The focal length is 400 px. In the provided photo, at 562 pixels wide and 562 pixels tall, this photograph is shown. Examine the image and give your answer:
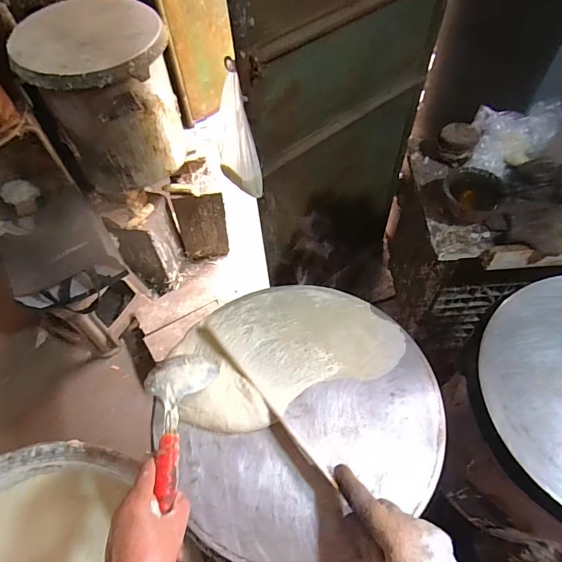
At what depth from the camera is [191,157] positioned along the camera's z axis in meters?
1.567

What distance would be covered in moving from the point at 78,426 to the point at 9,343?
0.509 metres

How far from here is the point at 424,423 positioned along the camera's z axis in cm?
53.0

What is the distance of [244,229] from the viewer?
6.297 ft

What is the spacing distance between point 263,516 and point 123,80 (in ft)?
3.688

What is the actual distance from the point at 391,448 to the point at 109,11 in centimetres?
141.0

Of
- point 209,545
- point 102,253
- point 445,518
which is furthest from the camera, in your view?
point 102,253

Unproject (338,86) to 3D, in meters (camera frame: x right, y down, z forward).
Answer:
(0.151, -0.500, 1.074)

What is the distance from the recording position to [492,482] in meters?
0.661

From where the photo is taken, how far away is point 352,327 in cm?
62.2

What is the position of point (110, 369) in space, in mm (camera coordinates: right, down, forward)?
(-731, 383, 1718)

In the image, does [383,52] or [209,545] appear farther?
[383,52]

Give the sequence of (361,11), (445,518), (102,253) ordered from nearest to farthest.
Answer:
(361,11)
(445,518)
(102,253)

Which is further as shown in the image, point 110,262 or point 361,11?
point 110,262

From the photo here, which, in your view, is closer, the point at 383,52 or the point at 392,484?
the point at 392,484

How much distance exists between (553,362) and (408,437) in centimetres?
25.8

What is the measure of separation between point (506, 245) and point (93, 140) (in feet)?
3.881

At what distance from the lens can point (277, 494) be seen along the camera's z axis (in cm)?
48.7

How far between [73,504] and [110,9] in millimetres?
1337

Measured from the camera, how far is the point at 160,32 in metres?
1.194

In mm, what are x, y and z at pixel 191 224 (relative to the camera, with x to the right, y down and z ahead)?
(-389, -239, 1775)

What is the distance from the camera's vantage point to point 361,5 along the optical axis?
92.6 centimetres

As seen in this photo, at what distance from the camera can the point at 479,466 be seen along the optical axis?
67.5cm
